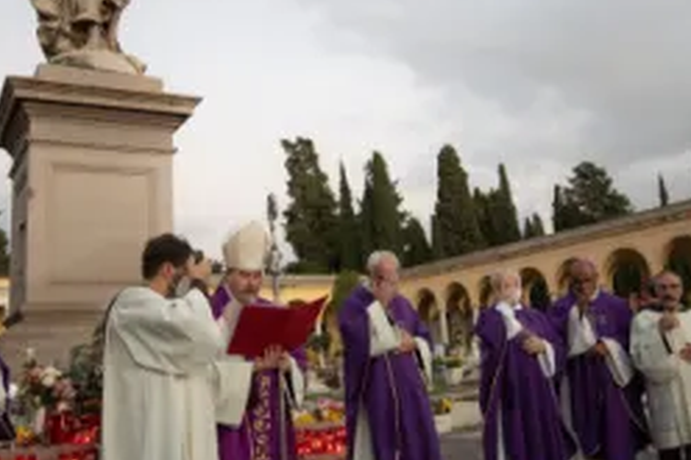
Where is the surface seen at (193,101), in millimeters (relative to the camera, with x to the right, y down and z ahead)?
(-1739, -1457, 8631)

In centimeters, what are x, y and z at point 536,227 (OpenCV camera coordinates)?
(1596, -36, 6732)

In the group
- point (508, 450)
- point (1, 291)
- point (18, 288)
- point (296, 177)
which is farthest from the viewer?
point (296, 177)

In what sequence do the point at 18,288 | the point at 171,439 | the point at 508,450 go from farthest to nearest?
the point at 18,288, the point at 508,450, the point at 171,439

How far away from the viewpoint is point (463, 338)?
48.0m

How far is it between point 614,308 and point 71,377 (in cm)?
512

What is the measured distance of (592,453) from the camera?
724 cm

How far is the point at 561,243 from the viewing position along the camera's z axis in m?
40.5

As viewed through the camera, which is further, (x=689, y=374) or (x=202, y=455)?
(x=689, y=374)

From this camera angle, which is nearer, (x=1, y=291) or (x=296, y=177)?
(x=1, y=291)

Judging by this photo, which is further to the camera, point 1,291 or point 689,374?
point 1,291

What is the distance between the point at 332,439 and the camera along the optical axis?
26.0ft

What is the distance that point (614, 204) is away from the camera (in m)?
67.0

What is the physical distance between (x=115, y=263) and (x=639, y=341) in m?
5.18

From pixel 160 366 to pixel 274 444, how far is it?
134 centimetres

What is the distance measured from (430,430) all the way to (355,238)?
54.4 meters

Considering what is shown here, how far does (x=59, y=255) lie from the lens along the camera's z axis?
25.8 ft

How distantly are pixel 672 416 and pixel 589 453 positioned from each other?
0.78 metres

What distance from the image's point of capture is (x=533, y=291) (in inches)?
1816

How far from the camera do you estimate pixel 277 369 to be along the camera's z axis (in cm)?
521

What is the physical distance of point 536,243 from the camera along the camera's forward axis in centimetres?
4171

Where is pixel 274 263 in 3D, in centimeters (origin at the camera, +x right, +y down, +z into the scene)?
(-129, 57, 1363)

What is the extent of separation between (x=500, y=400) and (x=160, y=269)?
3.89 meters
